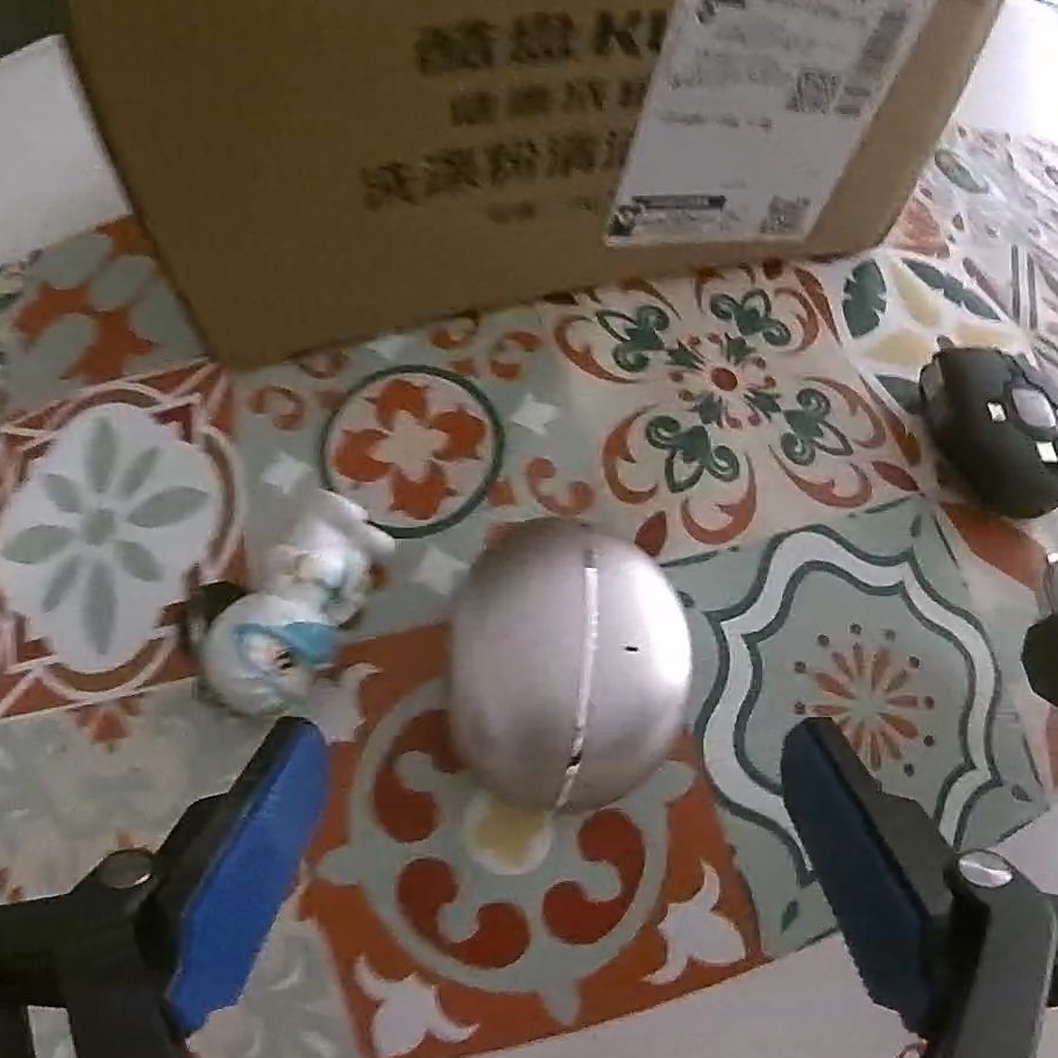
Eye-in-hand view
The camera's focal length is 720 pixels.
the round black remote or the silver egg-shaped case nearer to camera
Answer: the silver egg-shaped case
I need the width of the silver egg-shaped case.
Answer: 4.9 centimetres
